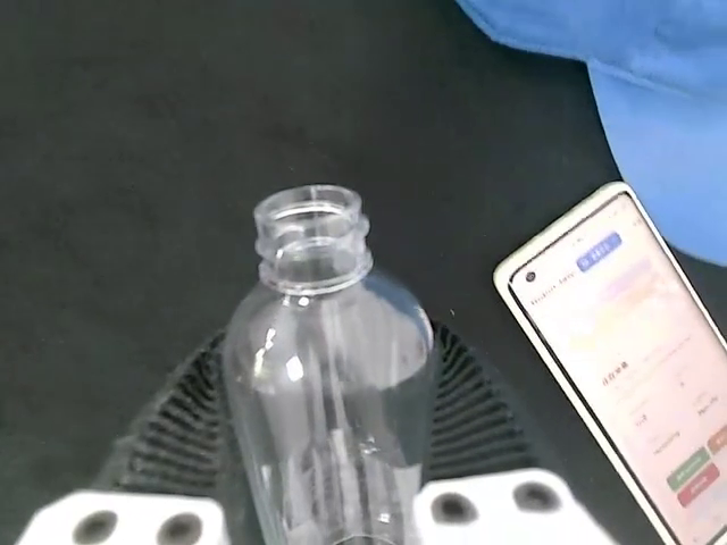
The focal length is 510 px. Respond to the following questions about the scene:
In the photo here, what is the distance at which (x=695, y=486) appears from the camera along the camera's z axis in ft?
0.735

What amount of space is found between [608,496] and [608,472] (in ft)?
0.033

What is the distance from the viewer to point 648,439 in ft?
0.722

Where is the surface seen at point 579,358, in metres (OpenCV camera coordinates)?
(0.093, 0.037, 0.215)

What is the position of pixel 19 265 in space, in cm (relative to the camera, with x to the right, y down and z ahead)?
(-11.8, -0.1, 18.3)

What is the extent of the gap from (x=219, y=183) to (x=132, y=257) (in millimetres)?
42

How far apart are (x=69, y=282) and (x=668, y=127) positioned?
0.809 feet

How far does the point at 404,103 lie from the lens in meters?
0.205

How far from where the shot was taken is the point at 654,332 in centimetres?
22.1

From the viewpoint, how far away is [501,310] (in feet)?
0.692

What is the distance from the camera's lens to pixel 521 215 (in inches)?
8.36

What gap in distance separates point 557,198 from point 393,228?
0.071m

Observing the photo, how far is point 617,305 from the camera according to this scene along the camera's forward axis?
217mm

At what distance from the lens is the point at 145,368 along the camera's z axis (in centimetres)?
18.9
